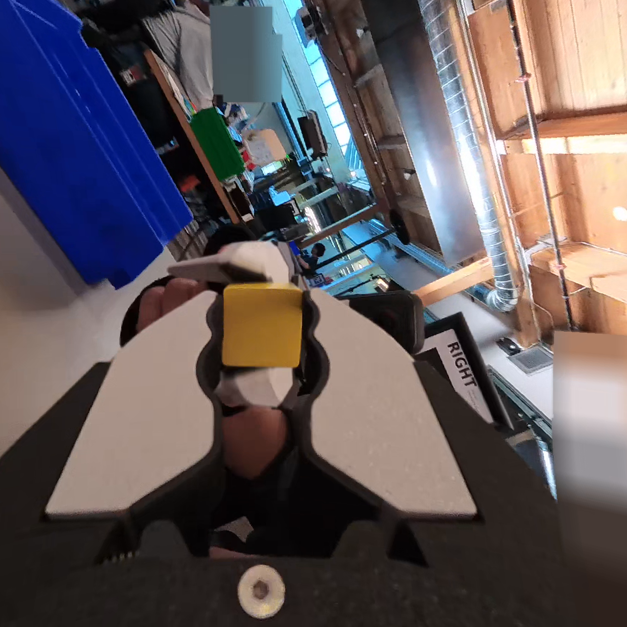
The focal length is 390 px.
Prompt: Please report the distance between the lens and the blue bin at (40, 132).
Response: approximately 33.4 cm

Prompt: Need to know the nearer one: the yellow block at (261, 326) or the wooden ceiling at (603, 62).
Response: the yellow block

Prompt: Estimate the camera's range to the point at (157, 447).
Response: approximately 6.8 cm

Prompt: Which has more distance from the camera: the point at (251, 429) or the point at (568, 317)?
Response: the point at (568, 317)

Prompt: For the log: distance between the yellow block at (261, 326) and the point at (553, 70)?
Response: approximately 447.6 cm

